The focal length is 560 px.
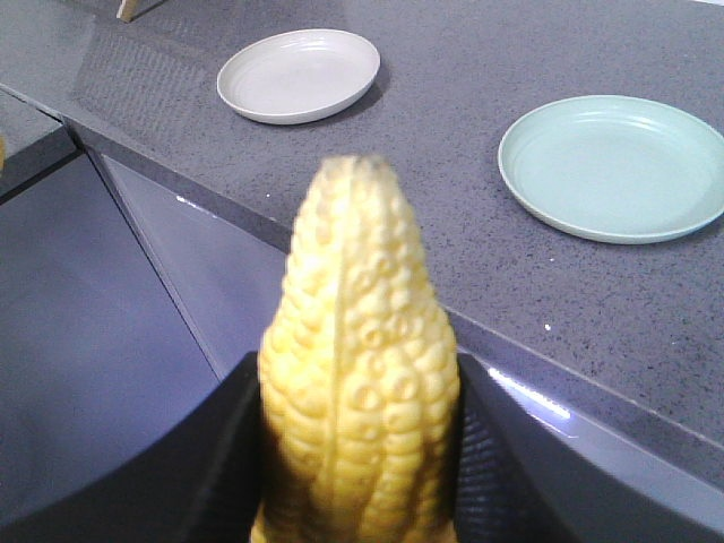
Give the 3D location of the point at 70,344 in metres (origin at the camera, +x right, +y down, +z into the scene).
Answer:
(-0.442, 0.138, 0.860)

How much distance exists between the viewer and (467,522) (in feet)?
0.321

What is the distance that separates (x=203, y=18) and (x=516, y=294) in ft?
2.440

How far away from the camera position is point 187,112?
712 millimetres

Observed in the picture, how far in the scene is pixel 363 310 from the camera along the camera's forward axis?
9.0 centimetres

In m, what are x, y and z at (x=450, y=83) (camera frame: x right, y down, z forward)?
(0.104, -0.202, 0.670)

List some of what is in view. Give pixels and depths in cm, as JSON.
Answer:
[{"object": "white plate", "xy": [300, 74], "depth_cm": 73.7}]

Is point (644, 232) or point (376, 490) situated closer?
point (376, 490)

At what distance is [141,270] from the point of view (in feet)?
3.091

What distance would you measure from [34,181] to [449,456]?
809mm

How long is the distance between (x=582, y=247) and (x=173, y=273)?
26.58 inches

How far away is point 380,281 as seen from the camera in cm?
9.1

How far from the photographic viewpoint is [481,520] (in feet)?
0.292

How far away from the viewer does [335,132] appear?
645 mm

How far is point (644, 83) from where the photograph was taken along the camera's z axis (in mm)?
621

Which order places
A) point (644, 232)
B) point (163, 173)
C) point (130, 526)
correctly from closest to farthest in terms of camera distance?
point (130, 526) < point (644, 232) < point (163, 173)

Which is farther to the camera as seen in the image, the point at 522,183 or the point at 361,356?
the point at 522,183

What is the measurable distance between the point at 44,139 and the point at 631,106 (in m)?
0.710
